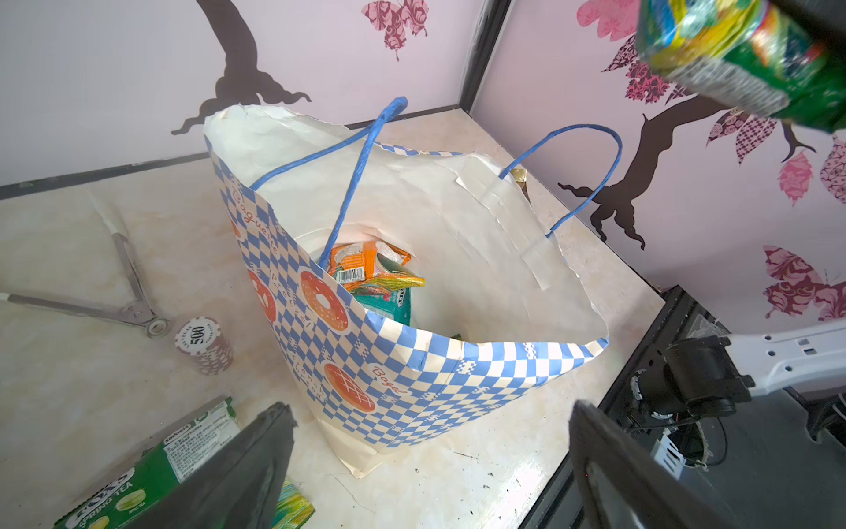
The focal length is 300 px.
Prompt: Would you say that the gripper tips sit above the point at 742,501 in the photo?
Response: Yes.

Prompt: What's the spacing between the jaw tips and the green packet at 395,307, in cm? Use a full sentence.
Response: The green packet at 395,307 sits 31.5 cm from the gripper's fingertips.

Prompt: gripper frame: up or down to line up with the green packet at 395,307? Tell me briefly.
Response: It's down.

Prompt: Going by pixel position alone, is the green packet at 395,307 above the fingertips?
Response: Yes.

